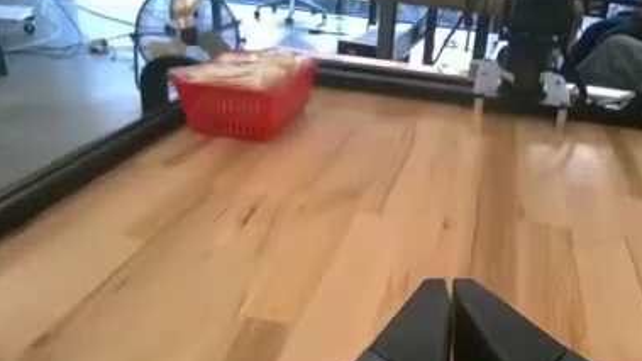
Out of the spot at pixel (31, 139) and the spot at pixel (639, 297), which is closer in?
spot at pixel (639, 297)
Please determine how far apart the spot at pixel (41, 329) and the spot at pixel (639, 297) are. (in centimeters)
38.2
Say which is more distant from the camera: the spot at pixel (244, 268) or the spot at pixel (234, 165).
spot at pixel (234, 165)
